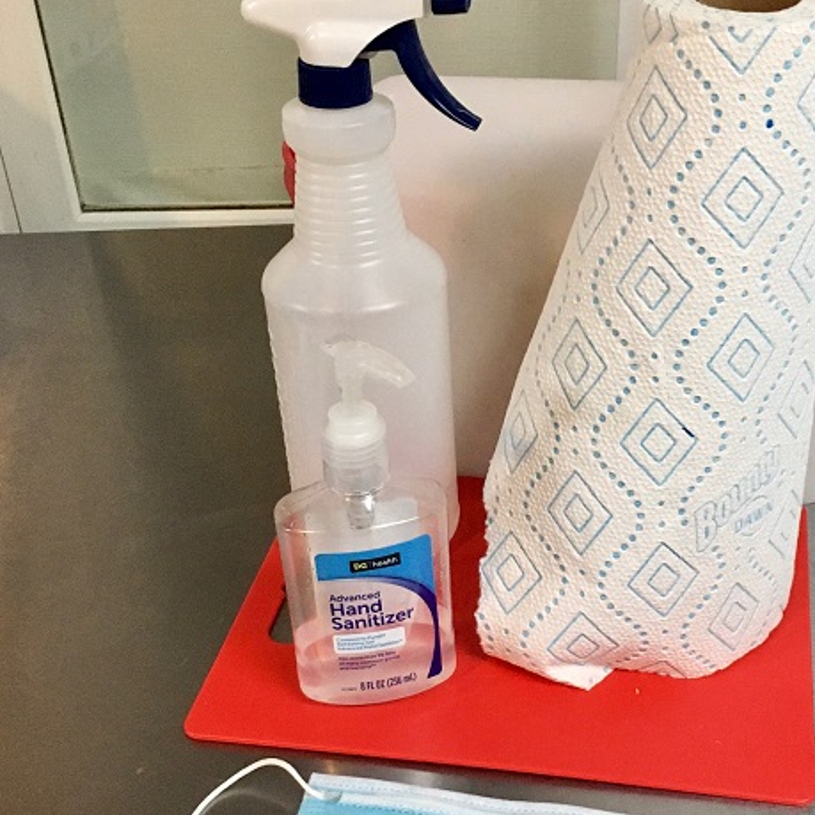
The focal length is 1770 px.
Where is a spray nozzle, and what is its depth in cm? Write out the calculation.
Position in the image: (359, 27)
Endpoints: (240, 6), (467, 9)
Size in pixels = √((467 - 240)² + (9 - 6)²) = 227 px
Real size ≈ 9.4 cm
Distance from the camera = focal length · real size / size in pixels = 1770 · 9.4 / 227 = 73.3 cm
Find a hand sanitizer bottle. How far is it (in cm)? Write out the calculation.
Position in the image: (366, 556)
Endpoints: (356, 343), (373, 702)
Size in pixels = √((373 - 356)² + (702 - 343)²) = 359 px
Real size ≈ 15.6 cm
Distance from the camera = focal length · real size / size in pixels = 1770 · 15.6 / 359 = 76.9 cm
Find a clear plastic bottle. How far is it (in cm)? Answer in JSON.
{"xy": [359, 210], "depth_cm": 77.9}
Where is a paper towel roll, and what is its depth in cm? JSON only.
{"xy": [680, 343], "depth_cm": 71.4}
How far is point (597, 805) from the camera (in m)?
0.750
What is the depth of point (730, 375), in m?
0.720
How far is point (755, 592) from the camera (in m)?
0.790
